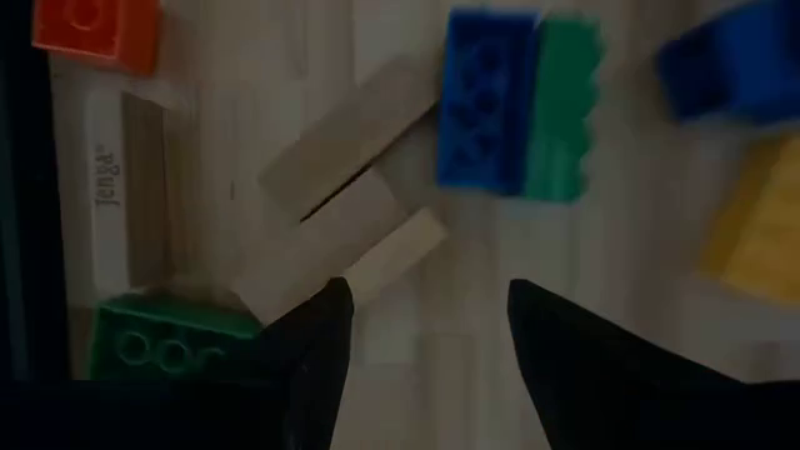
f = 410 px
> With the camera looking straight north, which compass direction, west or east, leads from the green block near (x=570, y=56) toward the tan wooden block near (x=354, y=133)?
west
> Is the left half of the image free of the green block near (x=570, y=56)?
yes
